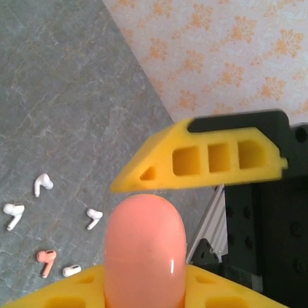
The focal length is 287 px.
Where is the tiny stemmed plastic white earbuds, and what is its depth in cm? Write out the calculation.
Location: (13, 215)
Edge pixels: (13, 204), (13, 228)
Size in pixels = 228 − 204 = 24 px
Physical size ≈ 2.8 cm
Distance = focal length × physical size ÷ size in pixels = 287 × 2.8 ÷ 24 = 33.5 cm
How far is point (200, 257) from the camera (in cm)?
59.3
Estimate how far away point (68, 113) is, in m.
0.457
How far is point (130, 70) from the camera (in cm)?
63.4
